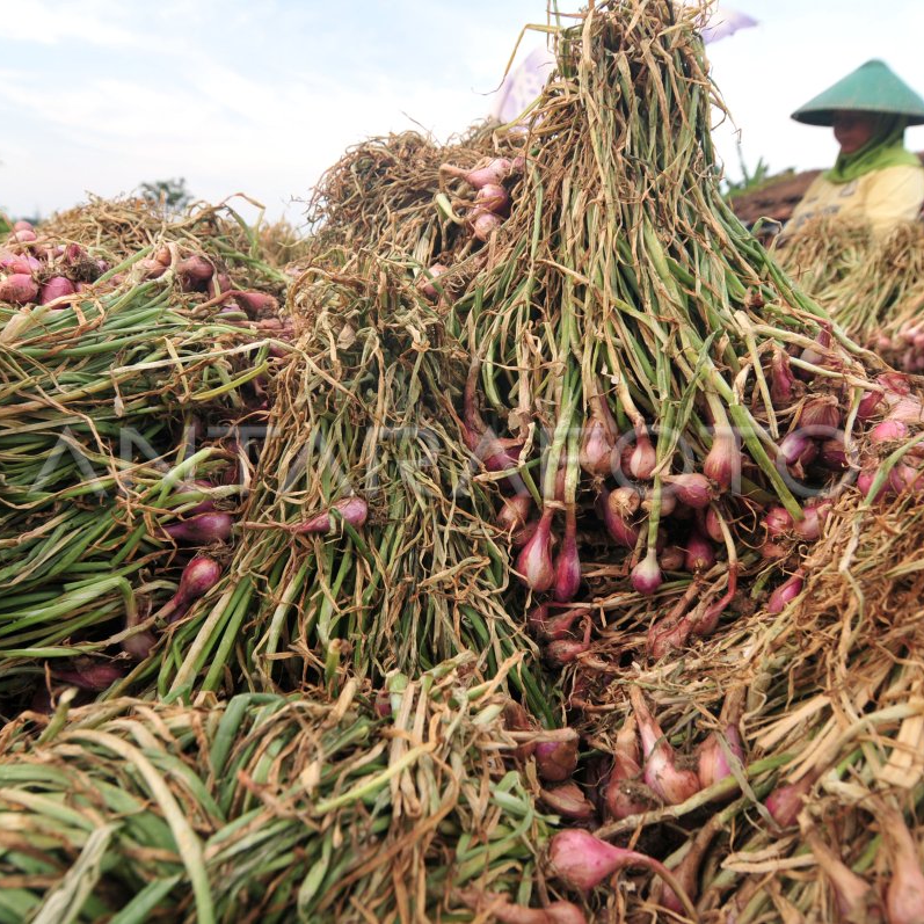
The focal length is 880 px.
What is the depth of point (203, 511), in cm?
99.4
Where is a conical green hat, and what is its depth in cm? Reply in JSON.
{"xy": [867, 97], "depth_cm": 262.6}
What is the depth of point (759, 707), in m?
0.86
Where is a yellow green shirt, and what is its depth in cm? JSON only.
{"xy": [866, 198], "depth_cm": 254.8}
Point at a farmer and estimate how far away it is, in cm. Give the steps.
Pixel: (867, 152)
Edge pixels: (858, 220), (877, 60)
Size in pixels = sqrt((877 - 858)^2 + (220 - 60)^2) = 161 px
Real size: about 48.5 cm
Depth = focal length * real size / size in pixels = 880 * 48.5 / 161 = 265.1 cm
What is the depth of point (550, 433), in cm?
105.8
